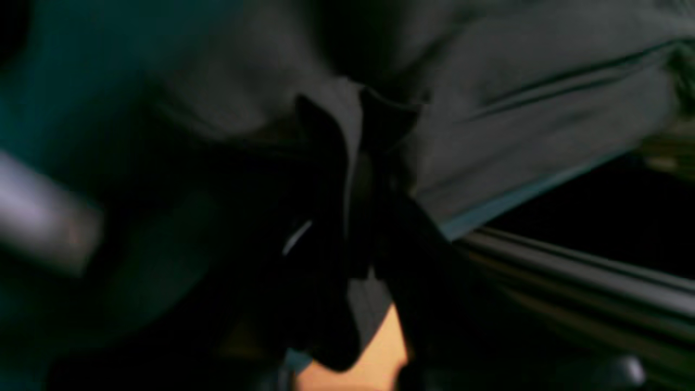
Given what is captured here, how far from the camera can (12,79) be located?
8.5 cm

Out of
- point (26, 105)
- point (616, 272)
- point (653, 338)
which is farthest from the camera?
point (616, 272)

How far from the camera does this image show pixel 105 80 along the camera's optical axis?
0.313ft

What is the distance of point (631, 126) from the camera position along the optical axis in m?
0.260

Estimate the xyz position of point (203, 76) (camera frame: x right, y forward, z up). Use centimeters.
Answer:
(-5.4, 10.7, 4.4)

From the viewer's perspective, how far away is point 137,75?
9.9cm

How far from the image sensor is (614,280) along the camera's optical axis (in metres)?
0.246

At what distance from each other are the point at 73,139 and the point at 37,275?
47 millimetres

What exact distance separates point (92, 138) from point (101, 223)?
0.095 ft

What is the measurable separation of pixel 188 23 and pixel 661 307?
13.54 inches

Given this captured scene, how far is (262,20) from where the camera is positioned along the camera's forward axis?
0.374 ft

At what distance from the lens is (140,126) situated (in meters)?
0.102

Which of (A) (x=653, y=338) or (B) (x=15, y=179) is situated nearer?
(B) (x=15, y=179)

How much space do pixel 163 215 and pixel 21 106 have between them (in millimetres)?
50

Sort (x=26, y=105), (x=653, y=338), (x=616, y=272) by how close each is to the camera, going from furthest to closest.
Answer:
1. (x=616, y=272)
2. (x=653, y=338)
3. (x=26, y=105)

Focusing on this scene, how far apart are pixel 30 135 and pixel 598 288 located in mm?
360

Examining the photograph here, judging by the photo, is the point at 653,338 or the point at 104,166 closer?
the point at 104,166

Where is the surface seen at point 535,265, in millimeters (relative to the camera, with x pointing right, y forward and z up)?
(178, 287, -66)

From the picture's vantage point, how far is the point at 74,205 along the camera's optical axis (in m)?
0.098

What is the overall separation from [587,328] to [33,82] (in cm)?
35.9

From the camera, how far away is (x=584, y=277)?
25.9 centimetres

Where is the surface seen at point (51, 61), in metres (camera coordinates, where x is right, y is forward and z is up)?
(-0.092, 0.088, 0.042)

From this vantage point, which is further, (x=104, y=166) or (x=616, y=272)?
(x=616, y=272)
